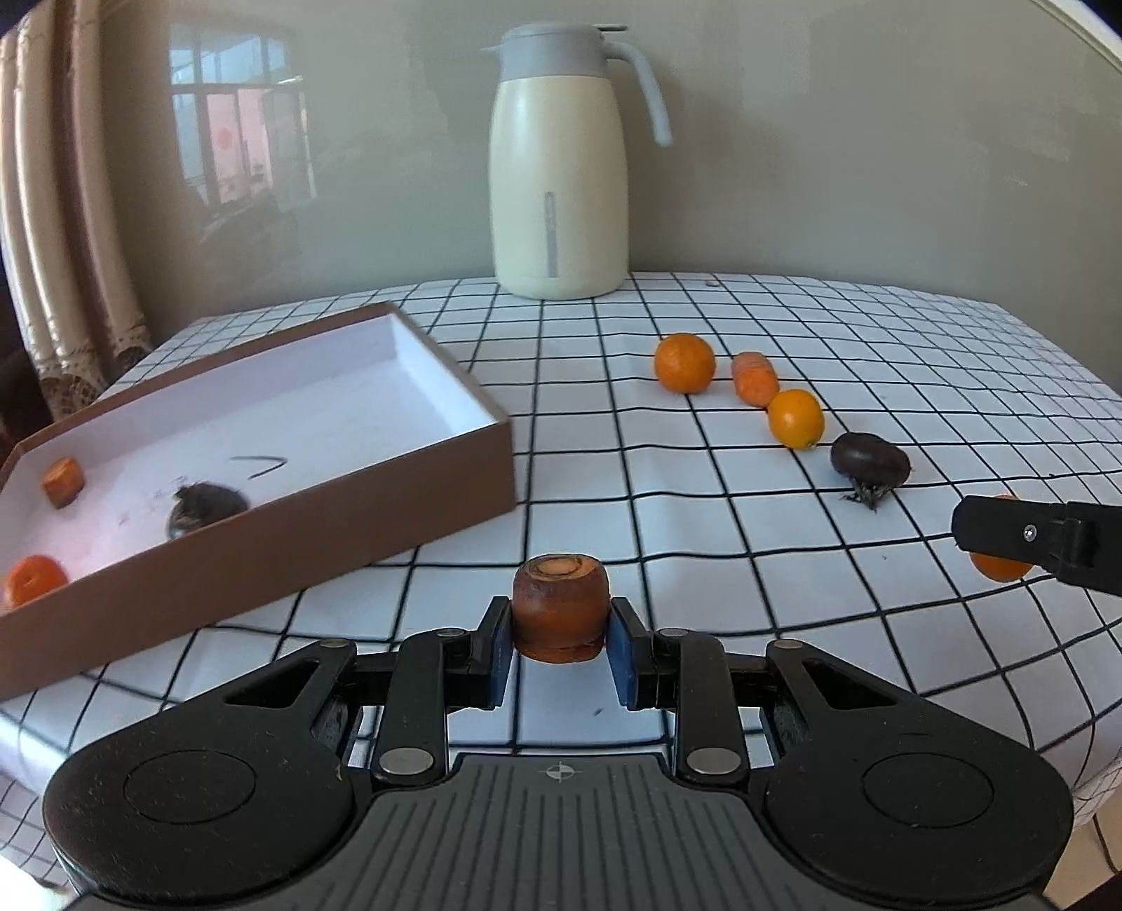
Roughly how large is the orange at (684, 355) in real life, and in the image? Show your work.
Real span: about 3.7 cm
Opposite edges: (684, 333), (684, 393)
Apparent span = 393 - 333 = 60 px
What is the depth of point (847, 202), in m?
0.490
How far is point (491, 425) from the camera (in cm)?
20.5
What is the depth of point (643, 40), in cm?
39.7
